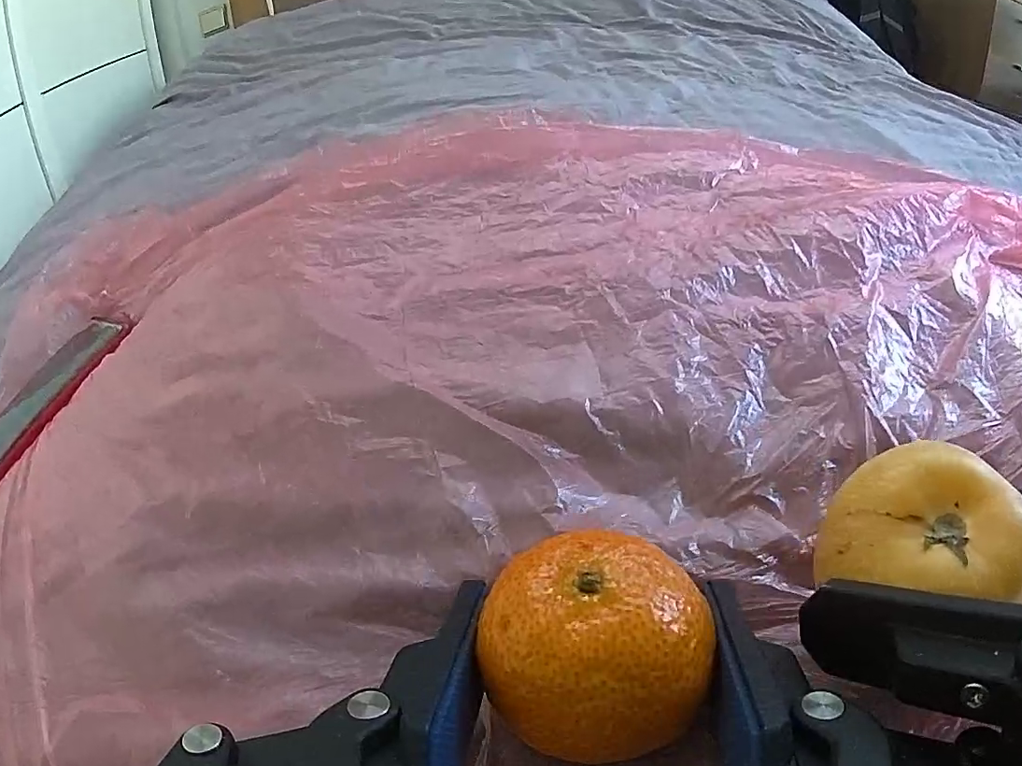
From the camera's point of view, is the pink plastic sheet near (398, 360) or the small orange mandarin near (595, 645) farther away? pink plastic sheet
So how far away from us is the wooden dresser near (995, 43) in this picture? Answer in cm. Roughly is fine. 101
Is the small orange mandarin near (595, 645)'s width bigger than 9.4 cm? No.
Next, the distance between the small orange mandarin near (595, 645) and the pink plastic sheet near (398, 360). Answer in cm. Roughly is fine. 11
